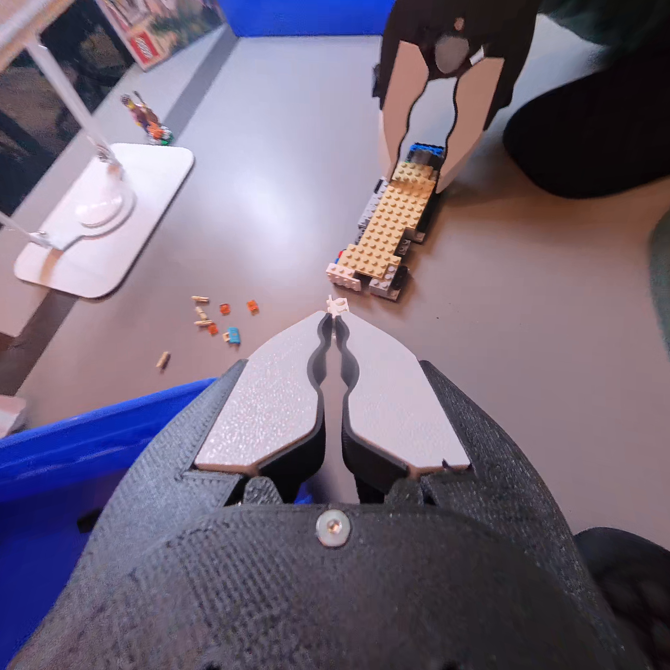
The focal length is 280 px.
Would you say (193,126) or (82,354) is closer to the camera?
(82,354)

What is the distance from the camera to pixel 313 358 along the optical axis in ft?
0.319

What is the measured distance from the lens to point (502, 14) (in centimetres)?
18.1

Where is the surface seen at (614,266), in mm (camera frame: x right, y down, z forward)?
(223, -54, 226)

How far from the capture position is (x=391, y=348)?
10.2 centimetres

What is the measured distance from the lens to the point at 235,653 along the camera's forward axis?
3.7cm

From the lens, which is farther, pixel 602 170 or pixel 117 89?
pixel 117 89

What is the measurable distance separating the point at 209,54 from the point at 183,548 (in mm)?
657

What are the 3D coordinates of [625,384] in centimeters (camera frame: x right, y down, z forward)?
(20.2, 3.4, 19.7)

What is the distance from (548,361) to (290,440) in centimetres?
22.1

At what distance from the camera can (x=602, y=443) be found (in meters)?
0.187

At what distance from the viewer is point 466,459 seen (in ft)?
0.215

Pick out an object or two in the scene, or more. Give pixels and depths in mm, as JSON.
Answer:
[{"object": "blue bin", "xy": [70, 450], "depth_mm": 170}, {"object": "grey table", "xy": [275, 201], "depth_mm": 316}]

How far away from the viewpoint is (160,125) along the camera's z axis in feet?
1.331

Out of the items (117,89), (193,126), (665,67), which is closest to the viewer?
(665,67)

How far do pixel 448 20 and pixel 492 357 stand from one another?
0.234 meters

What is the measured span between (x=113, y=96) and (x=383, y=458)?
683 millimetres

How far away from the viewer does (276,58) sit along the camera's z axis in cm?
41.5
